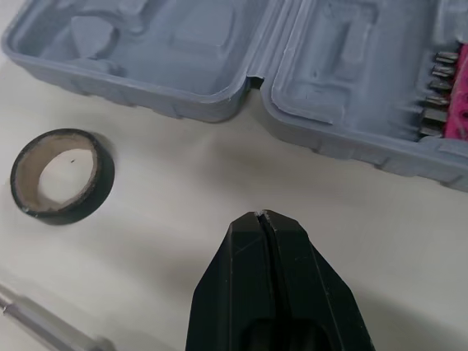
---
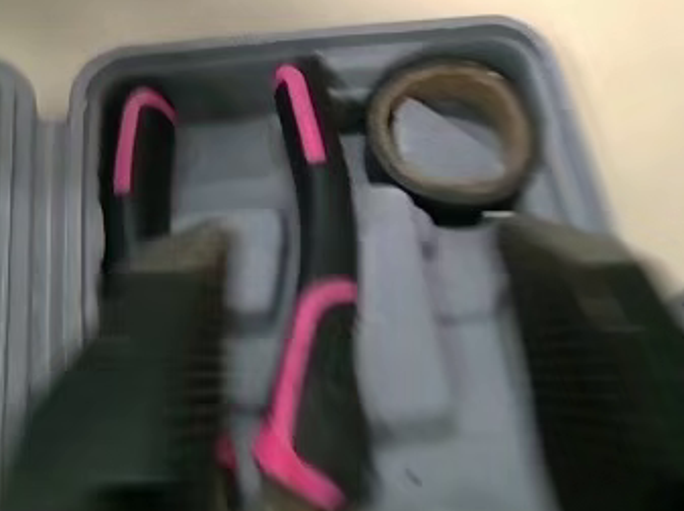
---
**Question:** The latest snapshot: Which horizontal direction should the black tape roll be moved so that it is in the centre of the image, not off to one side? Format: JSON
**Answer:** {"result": "left"}

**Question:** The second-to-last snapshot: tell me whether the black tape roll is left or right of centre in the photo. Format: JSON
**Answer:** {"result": "left"}

